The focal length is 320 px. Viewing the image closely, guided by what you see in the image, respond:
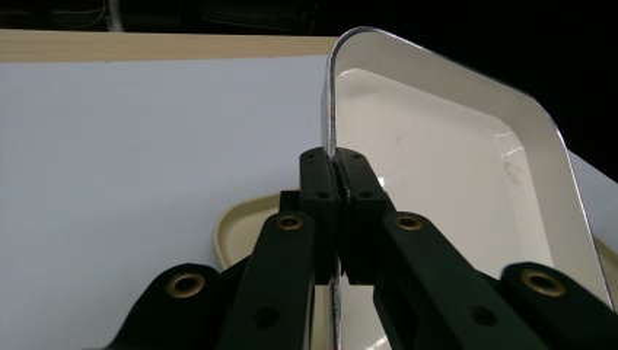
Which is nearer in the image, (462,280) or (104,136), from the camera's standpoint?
(462,280)

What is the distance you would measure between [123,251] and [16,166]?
103 mm

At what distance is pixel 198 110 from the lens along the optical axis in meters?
0.317

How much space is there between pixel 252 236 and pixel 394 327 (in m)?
0.181

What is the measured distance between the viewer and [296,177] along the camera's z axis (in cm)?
29.4

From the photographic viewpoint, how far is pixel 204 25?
1.008m

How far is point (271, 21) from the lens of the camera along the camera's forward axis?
1.100 meters

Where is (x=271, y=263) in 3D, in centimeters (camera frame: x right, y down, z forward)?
(-0.7, 1.7, 6.0)

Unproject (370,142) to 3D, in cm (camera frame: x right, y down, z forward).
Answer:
(3.3, -1.8, 17.0)

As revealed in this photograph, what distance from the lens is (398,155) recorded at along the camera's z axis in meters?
0.168

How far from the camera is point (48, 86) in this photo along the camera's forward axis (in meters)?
0.280

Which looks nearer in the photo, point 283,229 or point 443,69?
point 283,229

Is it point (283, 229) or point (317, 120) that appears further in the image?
point (317, 120)

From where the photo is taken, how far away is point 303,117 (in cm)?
36.1

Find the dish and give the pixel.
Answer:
[437,146]

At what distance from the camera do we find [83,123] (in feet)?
0.866

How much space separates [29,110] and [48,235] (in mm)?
127

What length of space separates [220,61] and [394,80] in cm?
26.4
